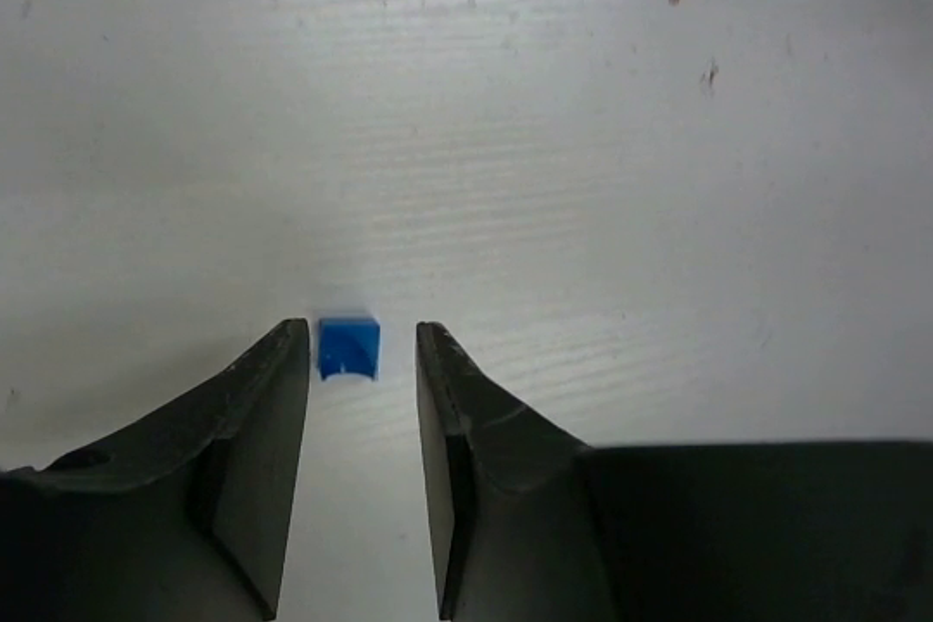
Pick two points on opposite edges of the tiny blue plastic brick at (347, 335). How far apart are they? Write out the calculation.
Physical size ≈ 1.7 cm
Edge pixels: (347, 311), (349, 374)
Size in pixels = √((349 - 347)² + (374 - 311)²) = 63 px
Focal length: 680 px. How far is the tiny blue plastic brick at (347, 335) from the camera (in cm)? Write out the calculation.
Distance from the camera = focal length · physical size / size in pixels = 680 · 1.7 / 63 = 18.3 cm
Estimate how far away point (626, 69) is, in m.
0.20
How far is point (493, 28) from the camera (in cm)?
19.2
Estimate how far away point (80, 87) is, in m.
0.17
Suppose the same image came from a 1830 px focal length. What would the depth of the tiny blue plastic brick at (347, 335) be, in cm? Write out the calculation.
Distance from the camera = focal length · physical size / size in pixels = 1830 · 1.7 / 63 = 49.4 cm
